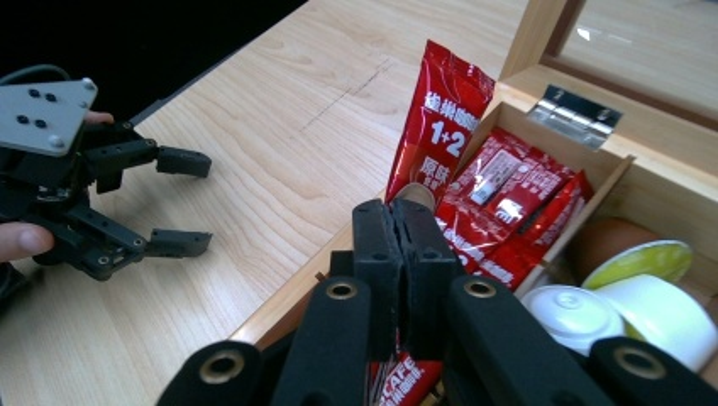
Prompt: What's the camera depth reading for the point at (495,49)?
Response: 32.8 cm

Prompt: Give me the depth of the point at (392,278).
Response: 7.6 cm

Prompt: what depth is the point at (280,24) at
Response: 41.6 cm

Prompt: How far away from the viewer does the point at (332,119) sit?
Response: 32.3 cm

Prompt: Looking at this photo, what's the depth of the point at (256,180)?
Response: 30.6 cm

